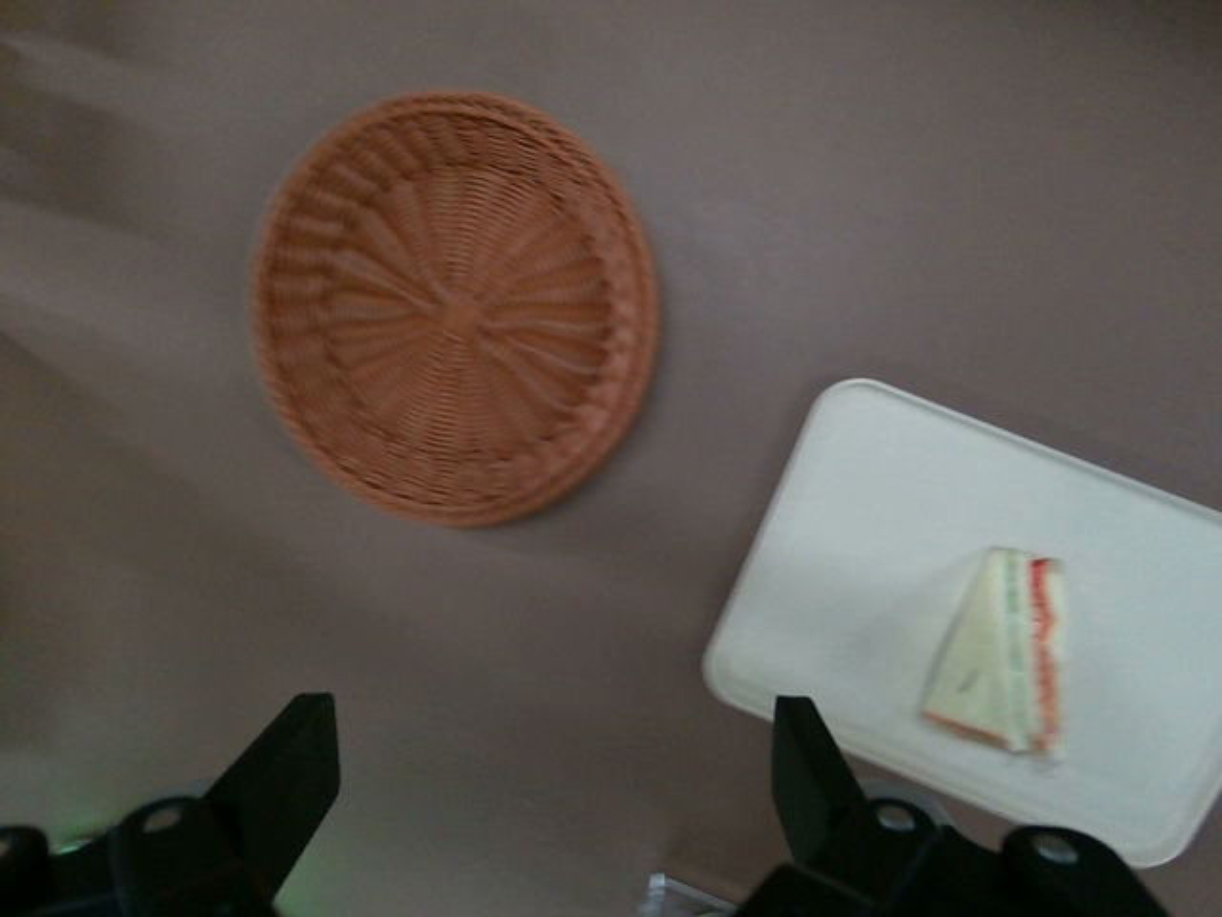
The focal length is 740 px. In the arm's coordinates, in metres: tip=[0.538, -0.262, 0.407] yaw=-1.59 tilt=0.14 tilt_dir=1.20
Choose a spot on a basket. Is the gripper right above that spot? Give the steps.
Basket: at (455, 287)
Spot straight below the gripper: (667, 474)
Gap right in the image ≈ -0.154 m
Gap up in the image ≈ 0.140 m
Image right, in the arm's axes = (cos(yaw), sin(yaw)) = (cos(-1.59), sin(-1.59)) = (-0.019, -1.000)
Image up, in the arm's axes = (-sin(yaw), cos(yaw)) = (1.000, -0.019)
Move = gap right × image right + gap up × image up = -0.154 × (-0.019, -1.000) + 0.140 × (1.000, -0.019) = (0.143, 0.151) m
Target = tip + move = (0.538, -0.262) + (0.143, 0.151) = (0.681, -0.111) m
Length of the move = √(0.143² + 0.151²) = 0.208 m
Lined up (within 0.02 m)? 0.208 ≥ 0.02, so no
